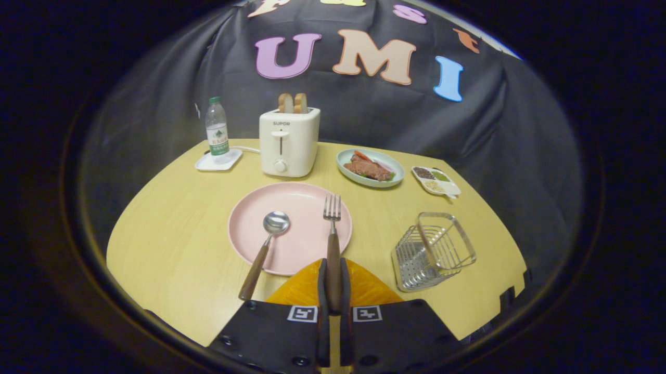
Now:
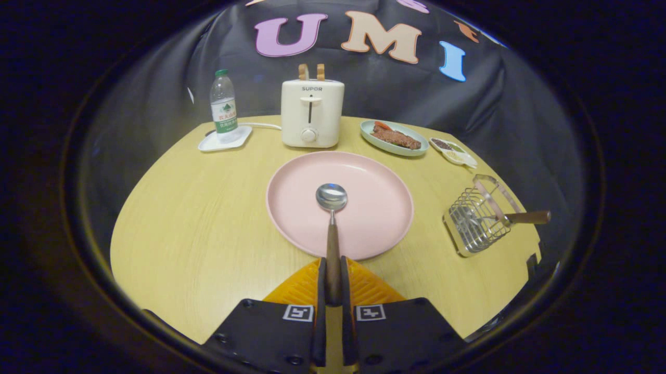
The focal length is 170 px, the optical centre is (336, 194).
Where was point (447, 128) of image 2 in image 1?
[440, 153]
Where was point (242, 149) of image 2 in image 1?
[229, 172]
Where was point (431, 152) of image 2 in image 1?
[408, 182]
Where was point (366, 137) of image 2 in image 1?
[339, 167]
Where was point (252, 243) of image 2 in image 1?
[216, 251]
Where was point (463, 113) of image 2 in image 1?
[458, 136]
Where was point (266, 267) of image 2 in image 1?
[220, 270]
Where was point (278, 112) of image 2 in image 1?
hidden
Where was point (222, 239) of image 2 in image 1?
[197, 245]
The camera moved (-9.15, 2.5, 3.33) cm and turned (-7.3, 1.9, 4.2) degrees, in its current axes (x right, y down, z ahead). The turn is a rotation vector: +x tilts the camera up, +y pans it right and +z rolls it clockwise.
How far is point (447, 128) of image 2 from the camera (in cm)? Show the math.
Same point in image 1: (440, 153)
Lens distortion: too large to triangulate
Depth ≈ 72.5 cm
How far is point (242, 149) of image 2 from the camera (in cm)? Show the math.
Same point in image 1: (229, 172)
Lens distortion: too large to triangulate
Depth ≈ 34.2 cm
